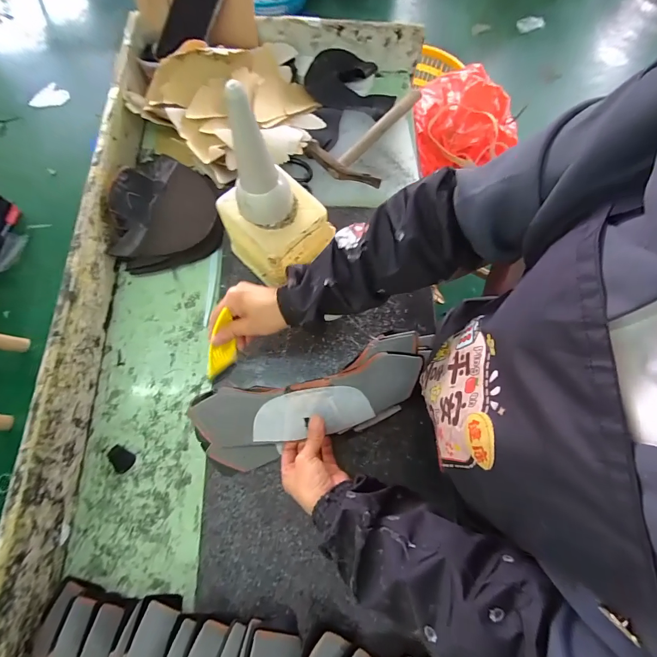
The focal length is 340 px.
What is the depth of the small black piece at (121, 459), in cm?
48.9
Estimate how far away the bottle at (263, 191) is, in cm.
43.1
